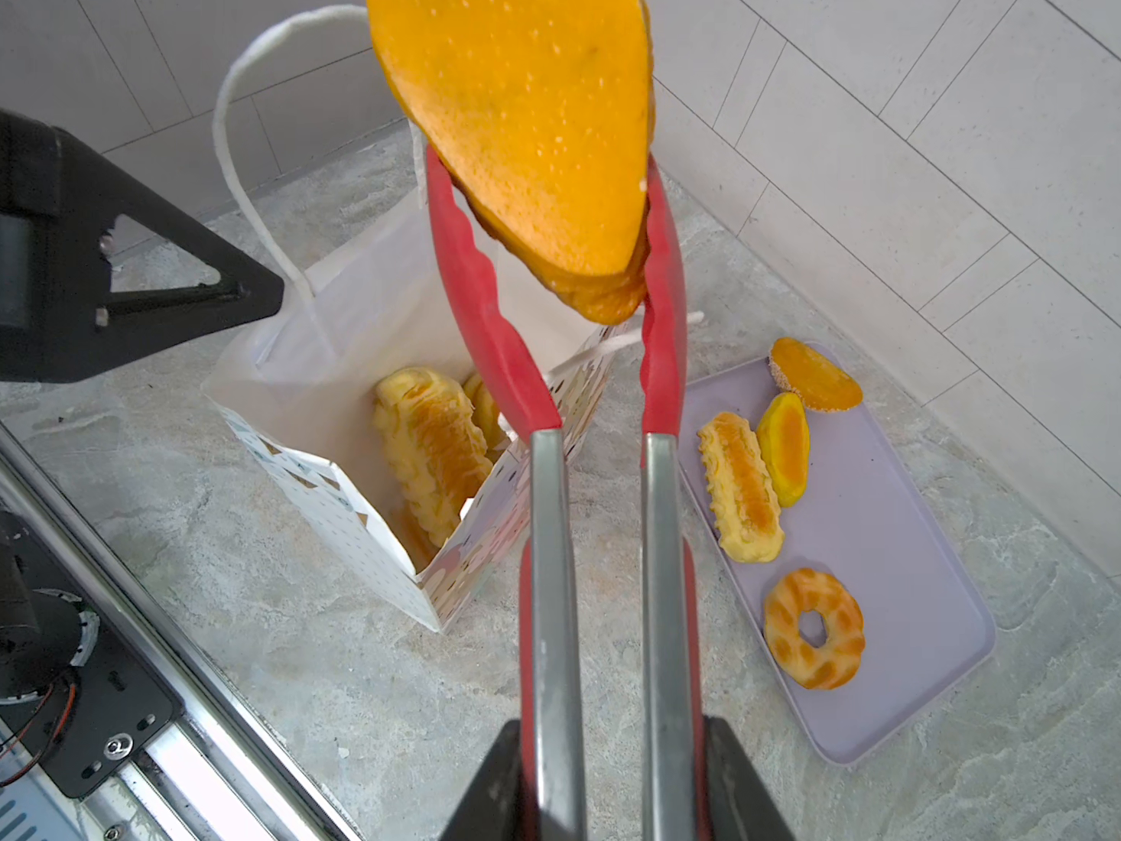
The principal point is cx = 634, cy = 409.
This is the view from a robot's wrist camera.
What would the coordinates of the ridged golden toy roll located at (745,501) be in the camera's reference frame (x right, y down, z forward), in cm?
(12.7, 4.2, 50.0)
